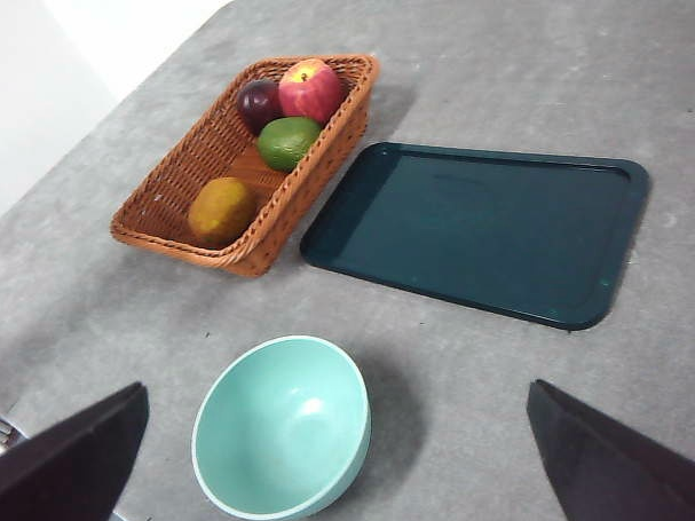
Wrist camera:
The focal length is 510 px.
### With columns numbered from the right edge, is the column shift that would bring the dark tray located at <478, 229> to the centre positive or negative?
positive

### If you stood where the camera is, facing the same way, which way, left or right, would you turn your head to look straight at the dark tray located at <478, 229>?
right

